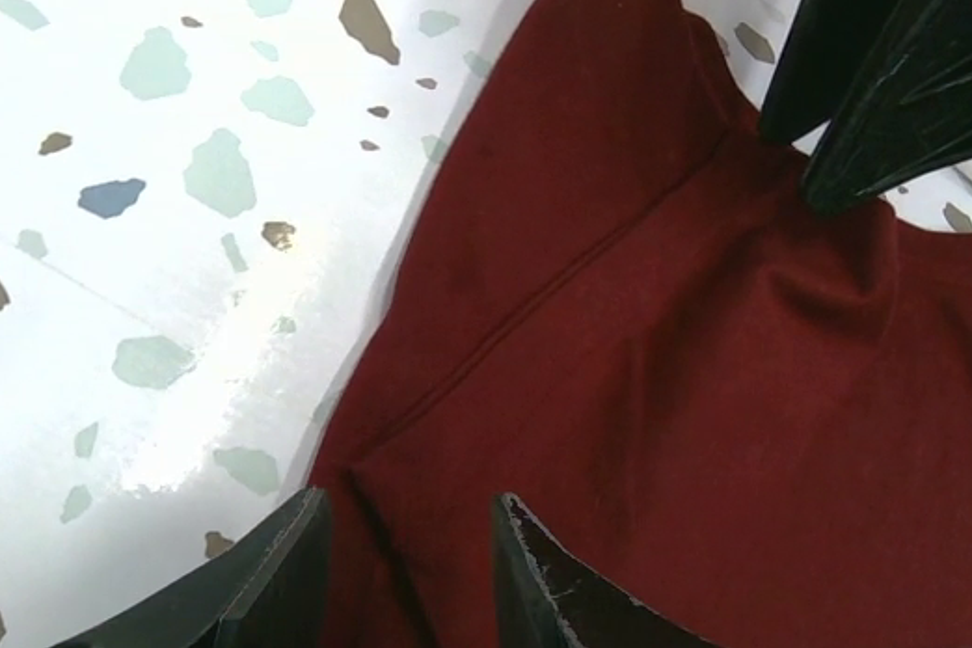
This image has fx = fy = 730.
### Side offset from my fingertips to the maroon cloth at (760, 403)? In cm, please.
10.7 right

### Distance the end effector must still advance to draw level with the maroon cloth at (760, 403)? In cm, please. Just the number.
6.6

